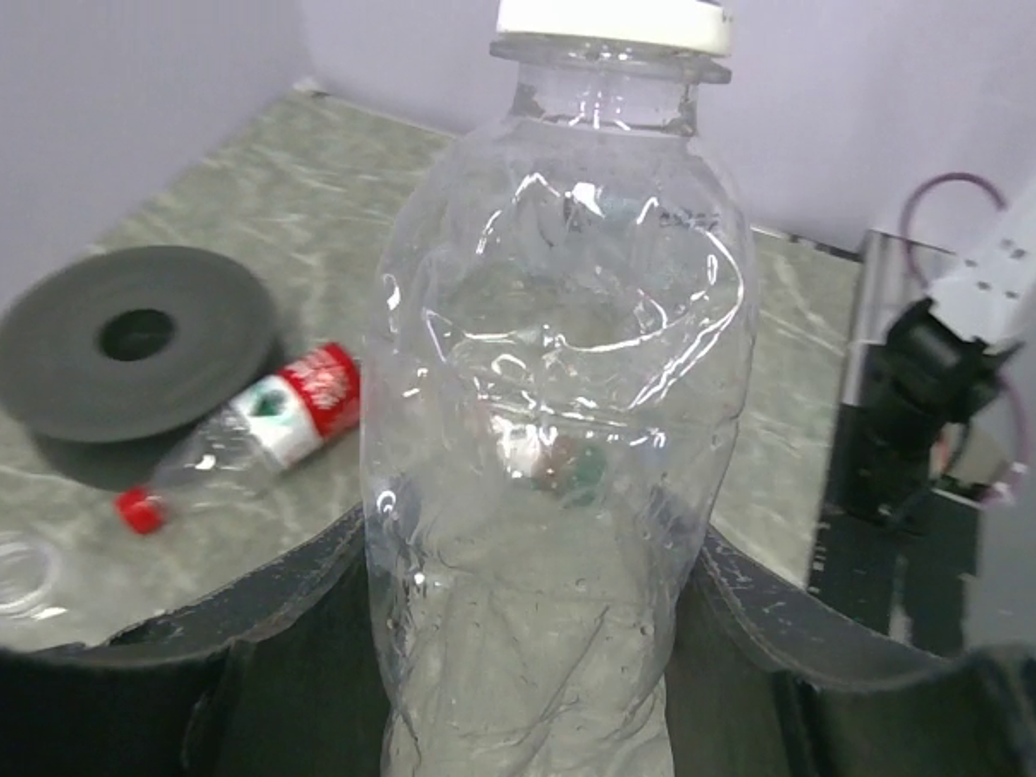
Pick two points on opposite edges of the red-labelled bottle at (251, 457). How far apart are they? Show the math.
Real size ~ 6.6 cm
Edges: (217, 411), (271, 485)
Size in the image = sqrt((271 - 217)**2 + (485 - 411)**2) = 92 px
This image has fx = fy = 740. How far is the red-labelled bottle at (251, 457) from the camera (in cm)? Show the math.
Distance from the camera = focal length * real size / size in the image = 740 * 6.6 / 92 = 53.1 cm
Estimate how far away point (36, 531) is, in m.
0.517
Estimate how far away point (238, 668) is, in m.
0.063
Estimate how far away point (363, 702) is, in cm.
10.0
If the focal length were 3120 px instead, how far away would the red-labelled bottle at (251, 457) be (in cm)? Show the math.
Distance from the camera = focal length * real size / size in the image = 3120 * 6.6 / 92 = 223.8 cm
